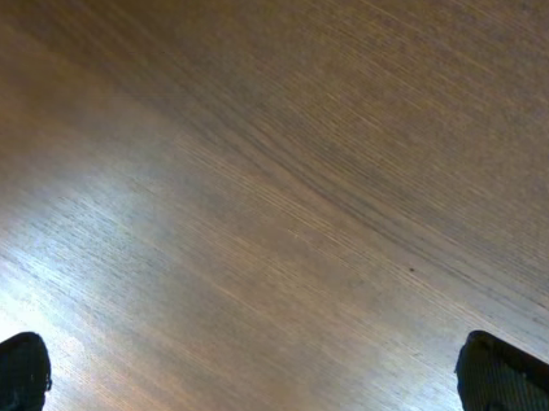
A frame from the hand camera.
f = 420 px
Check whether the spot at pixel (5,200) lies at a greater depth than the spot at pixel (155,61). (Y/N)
Y
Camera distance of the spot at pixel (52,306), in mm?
I'd estimate 380 millimeters.
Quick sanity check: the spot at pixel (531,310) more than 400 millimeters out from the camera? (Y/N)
N
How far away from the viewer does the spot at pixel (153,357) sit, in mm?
Its depth is about 371 millimeters.
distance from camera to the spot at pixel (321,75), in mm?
It's about 267 millimeters away.
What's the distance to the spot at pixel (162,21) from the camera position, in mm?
I'd say 278 millimeters.
